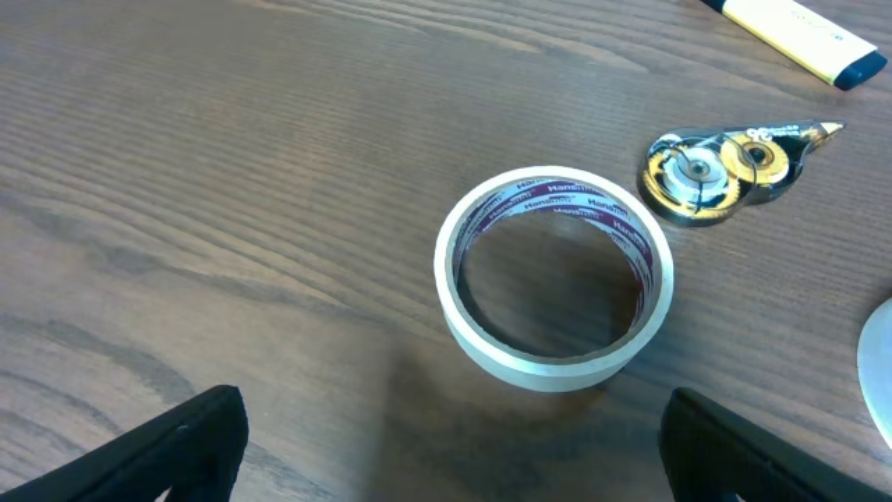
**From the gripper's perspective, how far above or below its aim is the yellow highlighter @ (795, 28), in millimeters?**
74 millimetres up.

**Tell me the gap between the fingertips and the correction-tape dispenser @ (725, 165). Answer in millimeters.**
179 millimetres.

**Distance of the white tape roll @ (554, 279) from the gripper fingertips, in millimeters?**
113 millimetres.

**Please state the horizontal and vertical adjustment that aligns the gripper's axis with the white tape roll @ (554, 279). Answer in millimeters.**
46 millimetres right / 25 millimetres down.

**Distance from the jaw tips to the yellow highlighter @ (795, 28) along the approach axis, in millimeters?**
198 millimetres.

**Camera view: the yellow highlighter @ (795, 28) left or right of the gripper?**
Right.

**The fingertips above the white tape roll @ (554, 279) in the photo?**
No.

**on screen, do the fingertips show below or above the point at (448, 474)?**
Above.

